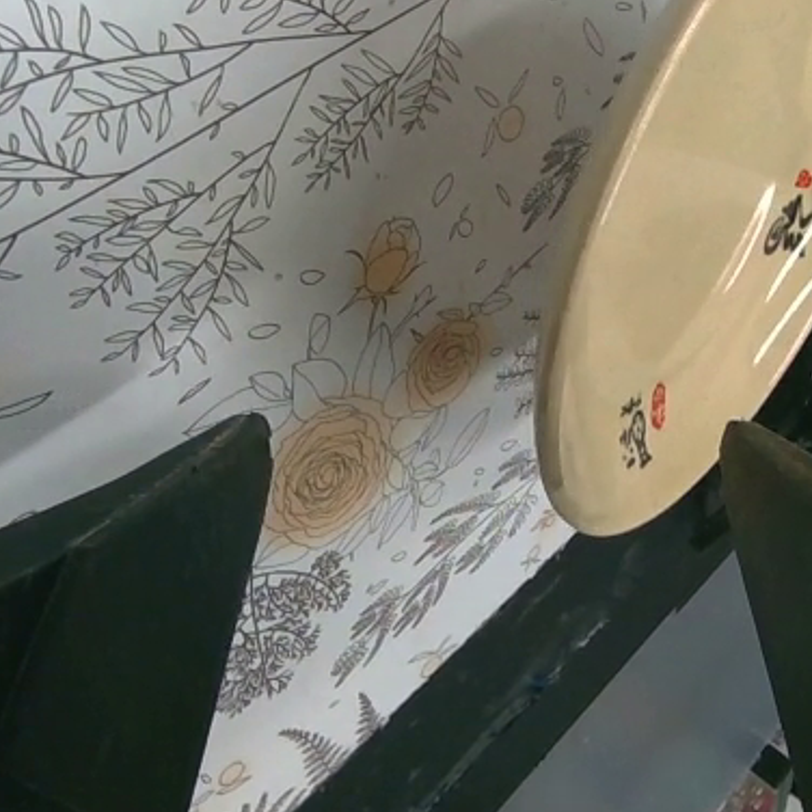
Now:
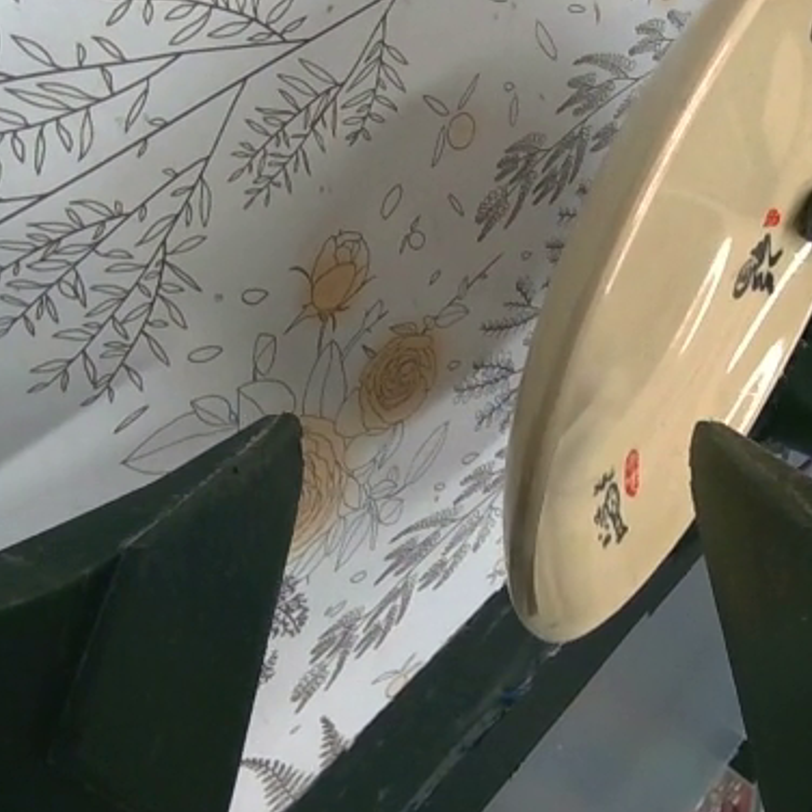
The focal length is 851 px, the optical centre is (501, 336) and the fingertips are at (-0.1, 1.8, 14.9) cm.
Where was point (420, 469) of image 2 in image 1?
[460, 453]
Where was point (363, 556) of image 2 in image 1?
[405, 535]
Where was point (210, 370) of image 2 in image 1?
[268, 347]
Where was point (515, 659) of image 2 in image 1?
[545, 648]
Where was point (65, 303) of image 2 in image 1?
[139, 277]
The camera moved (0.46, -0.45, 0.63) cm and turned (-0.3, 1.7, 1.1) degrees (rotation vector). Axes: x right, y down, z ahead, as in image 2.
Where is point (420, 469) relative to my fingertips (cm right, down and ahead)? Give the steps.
Same point in image 1: (460, 453)
Lens distortion: small
Without the rotation = (460, 453) rotated by (0.3, -1.7, -1.1) degrees = (437, 450)
Parallax in y = 450 - 469 = -19 px
Pixels from centre = 450 - 336 = 114 px
Depth = (focal length * move down - pixels from centre * move ahead) / parallax = (851 * (-0.45) - 114 * 0.63) / (-19) = (-382.95 - 71.82) / (-19) = -454.77 / (-19) = 23.9 cm
Right of the camera = (x - centre x) * depth / focal length = (420 - 501) * 23.9 / 851 = -2.3 cm
Down from the camera = (y - centre y) * depth / focal length = (469 - 336) * 23.9 / 851 = 3.7 cm
From the fingertips = (right, down, depth) - fingertips = (-2.3, 3.7, 23.9) - (-0.1, 1.8, 14.9) = (-2.2, 1.9, 9.0) cm
Between the fingers? no
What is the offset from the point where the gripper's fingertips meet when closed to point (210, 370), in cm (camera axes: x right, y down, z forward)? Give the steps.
Same point in image 1: (268, 347)
Lens distortion: small
Without the rotation = (268, 347) rotated by (0.3, -1.7, -1.1) degrees = (241, 347)
Parallax in x = 241 - 210 = 31 px
Pixels from centre = 241 - 501 = -260 px
Depth = (focal length * move right - pixels from centre * move ahead) / parallax = (851 * 0.46 - (-260) * 0.63) / 31 = (391.46 - (-163.8)) / 31 = 555.26 / 31 = 17.9 cm
Right of the camera = (x - centre x) * depth / focal length = (210 - 501) * 17.9 / 851 = -6.1 cm
Down from the camera = (y - centre y) * depth / focal length = (370 - 336) * 17.9 / 851 = 0.7 cm
From the fingertips = (right, down, depth) - fingertips = (-6.1, 0.7, 17.9) - (-0.1, 1.8, 14.9) = (-6.0, -1.1, 3.0) cm
Between the fingers? no
